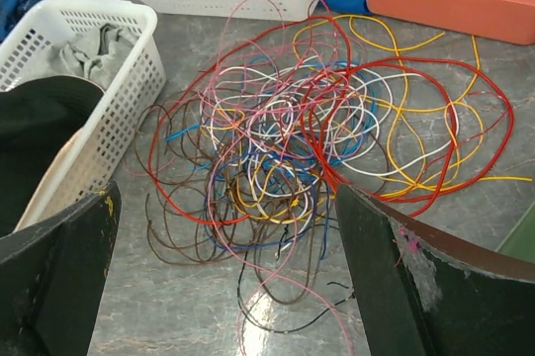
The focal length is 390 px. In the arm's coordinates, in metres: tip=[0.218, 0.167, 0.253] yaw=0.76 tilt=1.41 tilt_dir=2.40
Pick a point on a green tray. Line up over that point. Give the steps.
Green tray: at (527, 243)
Spot straight below the gripper: (333, 292)
Offset right in the image ≈ 0.157 m
Offset up in the image ≈ 0.025 m
Image right, in the arm's axes = (cos(yaw), sin(yaw)) = (cos(0.76), sin(0.76)) = (0.725, 0.689)
Image up, in the arm's axes = (-sin(yaw), cos(yaw)) = (-0.689, 0.725)
Move = offset right × image right + offset up × image up = 0.157 × (0.725, 0.689) + 0.025 × (-0.689, 0.725) = (0.097, 0.126) m
New position = tip + move = (0.218, 0.167) + (0.097, 0.126) = (0.315, 0.293) m
Length of the move = √(0.097² + 0.126²) = 0.159 m
Lined up to begin with (within 0.02 m)? 0.159 ≥ 0.02, so no
